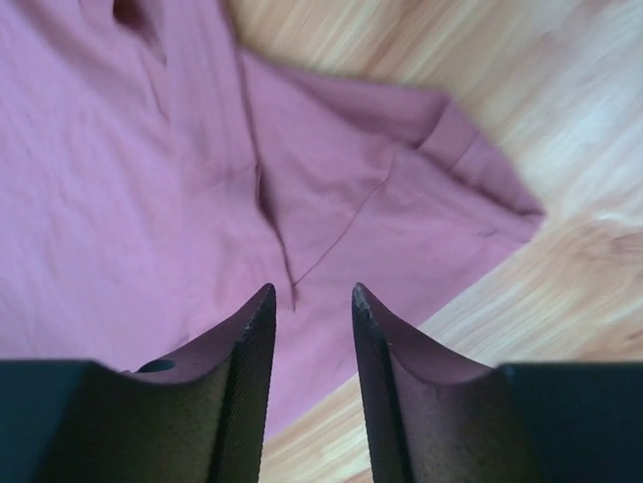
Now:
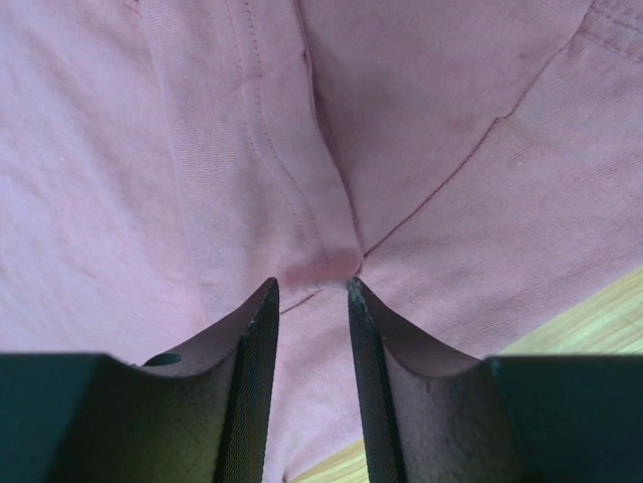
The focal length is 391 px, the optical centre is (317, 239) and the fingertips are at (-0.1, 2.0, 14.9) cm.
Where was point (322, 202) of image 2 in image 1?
[266, 251]
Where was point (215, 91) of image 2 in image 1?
[207, 182]
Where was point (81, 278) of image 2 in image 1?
[110, 281]
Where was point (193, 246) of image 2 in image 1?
[185, 267]
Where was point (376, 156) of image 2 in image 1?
[294, 227]
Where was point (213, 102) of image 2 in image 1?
[204, 186]
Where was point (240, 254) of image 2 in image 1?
[214, 275]
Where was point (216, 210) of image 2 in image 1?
[201, 251]
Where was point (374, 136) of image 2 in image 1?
[292, 216]
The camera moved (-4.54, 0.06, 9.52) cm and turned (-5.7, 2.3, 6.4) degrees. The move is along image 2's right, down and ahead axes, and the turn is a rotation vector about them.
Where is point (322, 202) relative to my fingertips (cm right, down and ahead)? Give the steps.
In image 1: (266, 251)
Lens distortion: small
Without the rotation = (266, 251) rotated by (5.7, -2.3, -6.4) degrees = (249, 219)
Disparity in x = 249 - 322 = -73 px
Pixels from centre = 249 - 317 = -68 px
Depth = (focal length * move right - pixels from centre * move ahead) / disparity = (391 * (-4.54) - (-68) * 9.52) / (-73) = (-1775.14 - (-647.36)) / (-73) = -1127.78 / (-73) = 15.4 cm
Right of the camera = (x - centre x) * depth / focal length = (322 - 317) * 15.4 / 391 = 0.2 cm
Down from the camera = (y - centre y) * depth / focal length = (202 - 239) * 15.4 / 391 = -1.5 cm
From the fingertips = (right, down, depth) - fingertips = (0.2, -1.5, 15.4) - (-0.1, 2.0, 14.9) = (0.3, -3.5, 0.5) cm
Would closing now pinch that exact spot? no
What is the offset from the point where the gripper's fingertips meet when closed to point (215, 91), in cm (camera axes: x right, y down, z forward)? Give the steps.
In image 1: (207, 182)
Lens distortion: small
Without the rotation = (207, 182) rotated by (5.7, -2.3, -6.4) degrees = (180, 155)
Disparity in y = 155 - 91 = 64 px
Pixels from centre = 155 - 239 = -84 px
Depth = (focal length * move down - pixels from centre * move ahead) / disparity = (391 * 0.06 - (-84) * 9.52) / 64 = (23.46 - (-799.68)) / 64 = 823.14 / 64 = 12.9 cm
Right of the camera = (x - centre x) * depth / focal length = (215 - 317) * 12.9 / 391 = -3.4 cm
Down from the camera = (y - centre y) * depth / focal length = (91 - 239) * 12.9 / 391 = -4.9 cm
From the fingertips = (right, down, depth) - fingertips = (-3.4, -4.9, 12.9) - (-0.1, 2.0, 14.9) = (-3.3, -6.9, -2.0) cm
Would closing now pinch that exact spot? no
